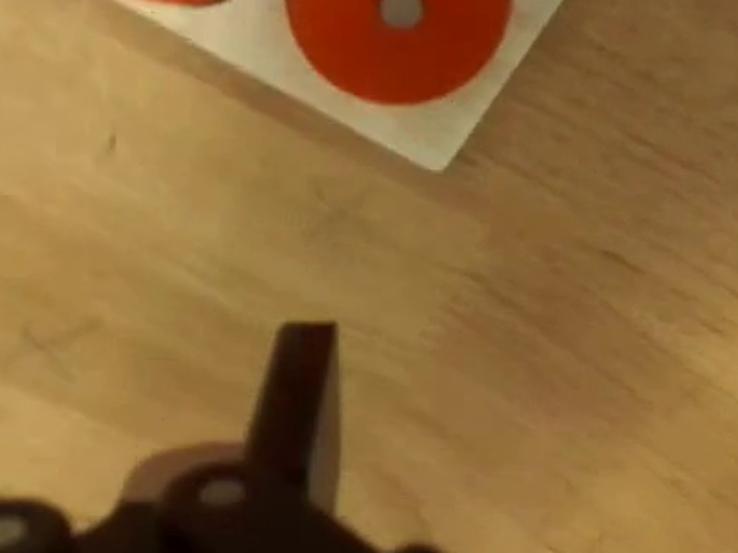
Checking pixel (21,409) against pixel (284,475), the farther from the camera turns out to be pixel (21,409).
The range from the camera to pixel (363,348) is 25cm.
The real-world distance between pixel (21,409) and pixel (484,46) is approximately 12cm.
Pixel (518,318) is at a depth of 25cm.
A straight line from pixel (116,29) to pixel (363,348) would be 8cm long.
